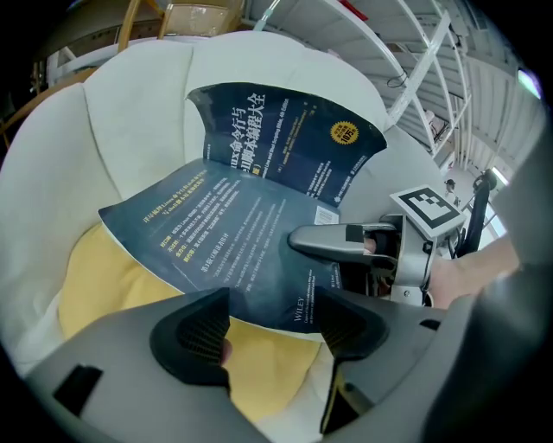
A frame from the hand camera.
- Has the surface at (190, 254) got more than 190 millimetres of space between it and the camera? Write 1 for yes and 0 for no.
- 0
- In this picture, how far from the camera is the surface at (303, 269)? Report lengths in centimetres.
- 12.4 centimetres, roughly.
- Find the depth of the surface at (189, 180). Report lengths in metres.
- It's roughly 0.149 metres from the lens.
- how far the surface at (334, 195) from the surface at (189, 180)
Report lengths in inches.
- It comes to 8.5 inches.
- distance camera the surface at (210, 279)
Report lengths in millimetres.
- It's 95 millimetres away.
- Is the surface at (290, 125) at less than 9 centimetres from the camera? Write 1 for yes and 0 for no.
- 0
